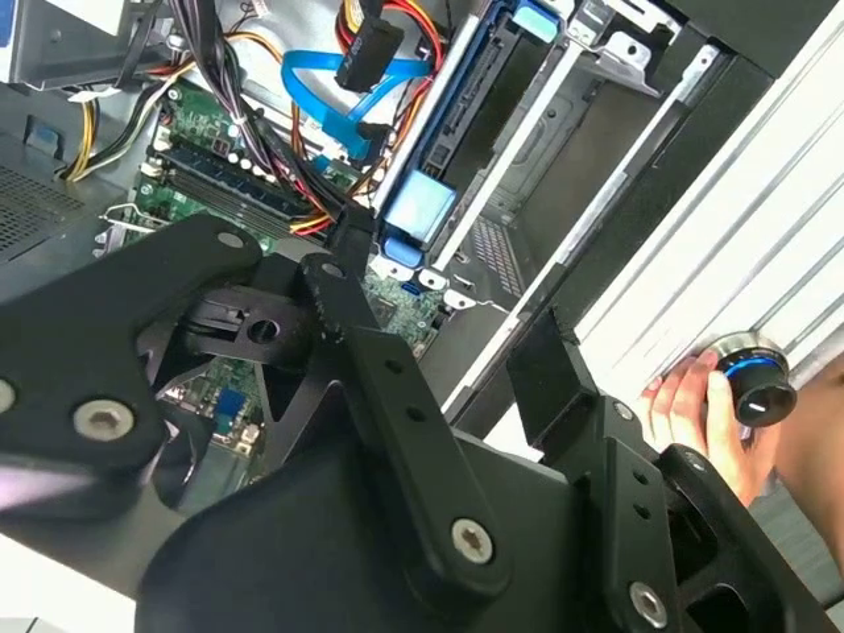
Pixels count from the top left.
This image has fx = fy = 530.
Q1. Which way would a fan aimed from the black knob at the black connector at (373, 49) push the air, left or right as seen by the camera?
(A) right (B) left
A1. B

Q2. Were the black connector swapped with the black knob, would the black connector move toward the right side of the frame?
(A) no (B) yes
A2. B

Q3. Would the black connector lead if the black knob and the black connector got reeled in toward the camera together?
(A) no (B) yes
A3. B

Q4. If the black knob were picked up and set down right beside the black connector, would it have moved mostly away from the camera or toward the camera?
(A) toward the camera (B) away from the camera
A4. A

